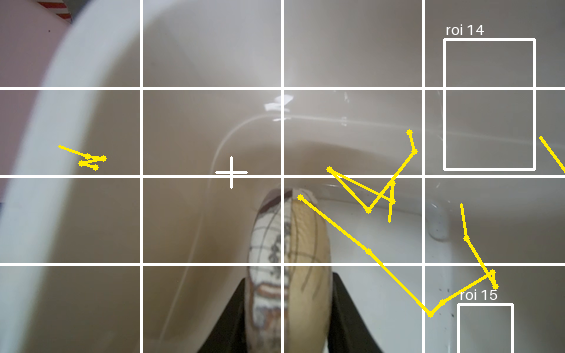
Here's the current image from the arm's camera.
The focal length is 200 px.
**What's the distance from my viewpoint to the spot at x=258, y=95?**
6.9 cm

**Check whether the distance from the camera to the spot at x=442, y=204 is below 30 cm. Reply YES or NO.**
YES

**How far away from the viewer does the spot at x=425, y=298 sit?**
18.0 cm

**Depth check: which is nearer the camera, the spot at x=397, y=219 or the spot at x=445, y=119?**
The spot at x=445, y=119

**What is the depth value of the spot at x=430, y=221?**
19.2 cm

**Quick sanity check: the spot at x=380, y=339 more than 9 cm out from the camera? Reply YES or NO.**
YES

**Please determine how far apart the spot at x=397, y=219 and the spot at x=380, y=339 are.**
10.2 cm

